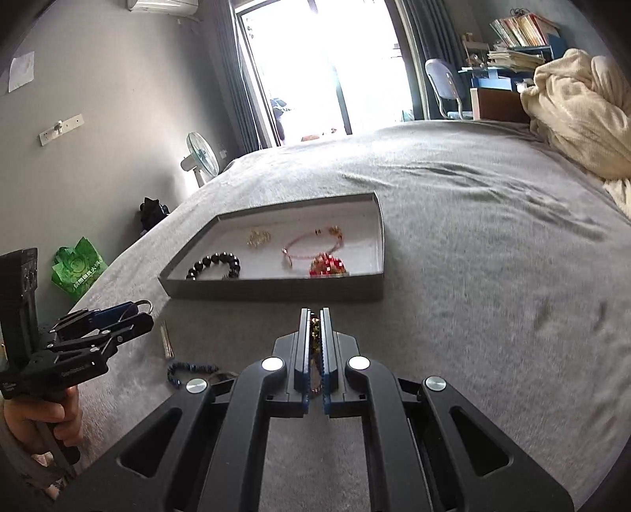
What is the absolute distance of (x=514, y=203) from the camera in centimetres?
30.0

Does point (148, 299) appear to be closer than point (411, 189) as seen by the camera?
Yes

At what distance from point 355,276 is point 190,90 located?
2.477m

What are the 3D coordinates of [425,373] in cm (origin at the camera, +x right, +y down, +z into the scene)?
(8.5, 8.6, 15.3)

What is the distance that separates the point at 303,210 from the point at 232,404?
0.355 m

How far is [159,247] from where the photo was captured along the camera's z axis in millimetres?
464

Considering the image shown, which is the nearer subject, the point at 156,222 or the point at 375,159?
the point at 375,159

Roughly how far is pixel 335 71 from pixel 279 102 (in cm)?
87.3

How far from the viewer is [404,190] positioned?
411 millimetres

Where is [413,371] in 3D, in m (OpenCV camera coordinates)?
(0.076, 0.086, 0.157)

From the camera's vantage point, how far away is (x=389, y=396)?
61 mm

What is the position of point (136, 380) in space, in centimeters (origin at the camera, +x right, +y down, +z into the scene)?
(-18.9, 13.2, 18.5)

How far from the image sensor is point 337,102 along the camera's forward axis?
7.414 feet

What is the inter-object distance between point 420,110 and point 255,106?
172.7 centimetres

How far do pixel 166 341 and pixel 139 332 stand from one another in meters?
0.073

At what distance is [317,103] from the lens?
2456 millimetres

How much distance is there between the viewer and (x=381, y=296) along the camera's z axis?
223mm

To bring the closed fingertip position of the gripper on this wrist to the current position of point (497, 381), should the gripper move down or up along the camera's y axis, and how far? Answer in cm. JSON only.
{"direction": "down", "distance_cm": 5.5}

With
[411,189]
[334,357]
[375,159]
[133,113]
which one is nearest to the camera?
[334,357]

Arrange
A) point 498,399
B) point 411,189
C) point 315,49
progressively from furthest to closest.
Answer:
point 315,49
point 411,189
point 498,399

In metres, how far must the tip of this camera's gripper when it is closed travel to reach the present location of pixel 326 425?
0.082

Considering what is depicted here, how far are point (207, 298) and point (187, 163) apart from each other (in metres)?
1.799

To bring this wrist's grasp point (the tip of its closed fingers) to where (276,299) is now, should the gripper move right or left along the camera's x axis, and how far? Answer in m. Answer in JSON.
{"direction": "left", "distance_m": 0.039}

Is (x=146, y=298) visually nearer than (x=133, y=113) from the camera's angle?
Yes

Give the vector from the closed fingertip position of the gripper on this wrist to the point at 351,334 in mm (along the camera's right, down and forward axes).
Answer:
(33, 30, 73)

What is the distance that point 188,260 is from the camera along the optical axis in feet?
1.161

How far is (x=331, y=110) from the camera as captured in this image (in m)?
2.456
